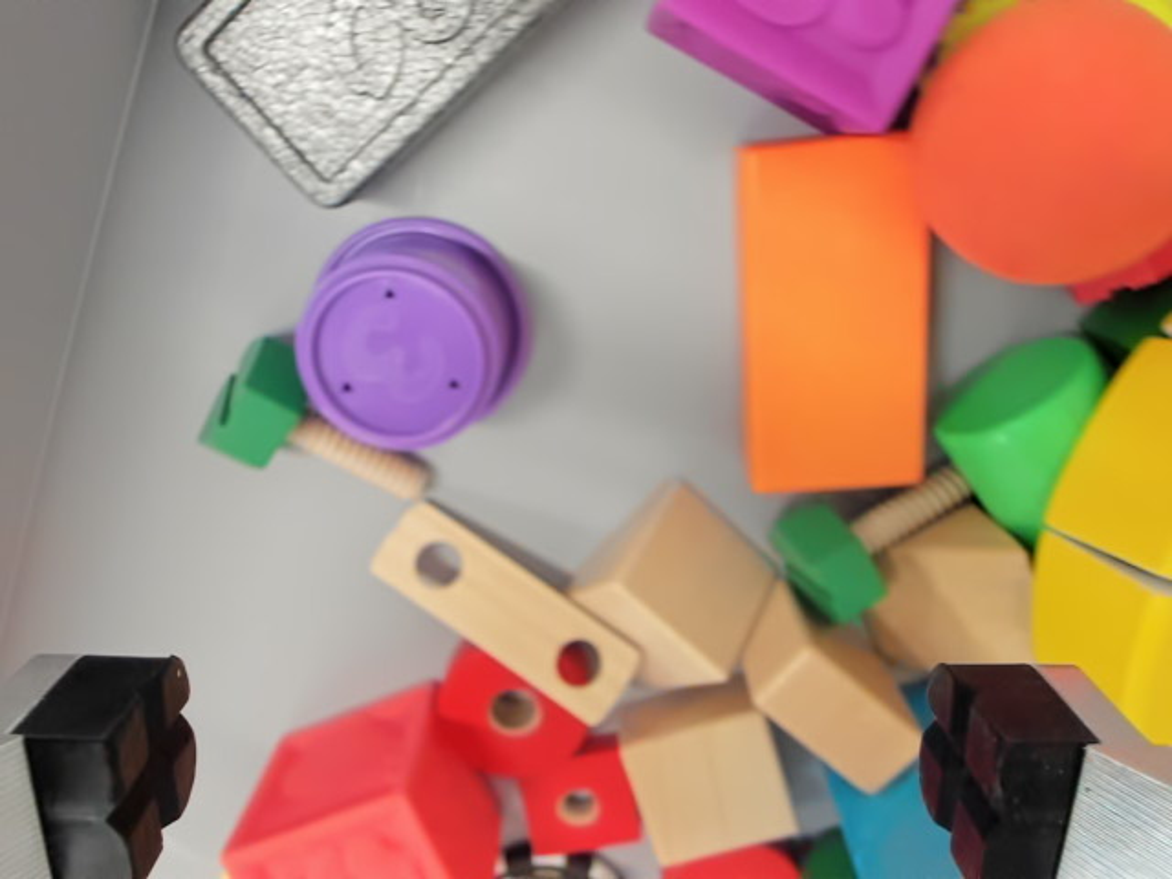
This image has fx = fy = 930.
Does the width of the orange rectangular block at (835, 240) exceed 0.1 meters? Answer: No.
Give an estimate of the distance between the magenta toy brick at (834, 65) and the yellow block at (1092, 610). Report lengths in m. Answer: 0.133 meters.
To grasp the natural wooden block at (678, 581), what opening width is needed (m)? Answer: 0.049 meters.
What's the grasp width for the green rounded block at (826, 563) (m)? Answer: 0.034 meters.
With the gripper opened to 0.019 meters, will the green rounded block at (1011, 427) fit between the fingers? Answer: No.
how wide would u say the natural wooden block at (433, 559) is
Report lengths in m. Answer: 0.026 meters.
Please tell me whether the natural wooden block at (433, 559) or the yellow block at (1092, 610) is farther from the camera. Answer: The natural wooden block.
